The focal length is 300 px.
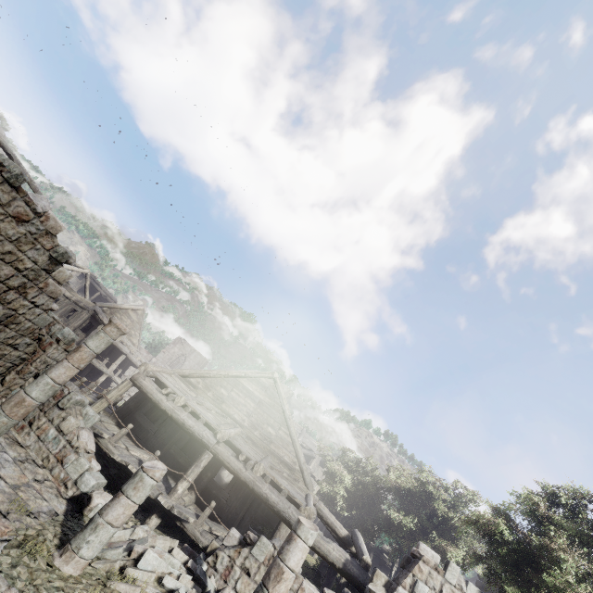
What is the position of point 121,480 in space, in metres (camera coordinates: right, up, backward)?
(-7.05, -7.43, -11.98)

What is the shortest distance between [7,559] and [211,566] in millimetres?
4697

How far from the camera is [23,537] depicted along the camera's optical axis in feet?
18.6

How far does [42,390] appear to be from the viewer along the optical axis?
7070mm

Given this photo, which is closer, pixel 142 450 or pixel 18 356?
pixel 18 356

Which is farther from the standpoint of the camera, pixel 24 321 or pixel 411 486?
pixel 411 486

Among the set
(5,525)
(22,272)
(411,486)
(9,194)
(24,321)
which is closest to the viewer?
(5,525)

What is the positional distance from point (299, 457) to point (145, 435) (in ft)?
22.6

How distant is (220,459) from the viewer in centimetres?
1107

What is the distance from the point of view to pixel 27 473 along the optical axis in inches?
300

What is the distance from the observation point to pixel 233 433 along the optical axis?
1209 cm

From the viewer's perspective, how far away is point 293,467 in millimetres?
13141

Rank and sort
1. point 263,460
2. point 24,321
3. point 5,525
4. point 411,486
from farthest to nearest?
1. point 411,486
2. point 263,460
3. point 24,321
4. point 5,525

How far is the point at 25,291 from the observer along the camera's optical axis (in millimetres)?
8047

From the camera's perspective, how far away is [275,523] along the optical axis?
2323 centimetres

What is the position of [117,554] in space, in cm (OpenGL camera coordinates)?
(-404, -581, -668)

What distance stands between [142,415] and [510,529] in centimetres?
1487

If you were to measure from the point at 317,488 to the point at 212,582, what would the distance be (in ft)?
37.8

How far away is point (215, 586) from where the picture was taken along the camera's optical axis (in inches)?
297

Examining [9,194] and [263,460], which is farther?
[263,460]

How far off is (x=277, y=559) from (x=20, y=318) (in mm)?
9131

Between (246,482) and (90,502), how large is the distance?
15.7 ft

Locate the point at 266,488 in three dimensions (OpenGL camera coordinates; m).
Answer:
(-1.09, -6.94, -10.70)
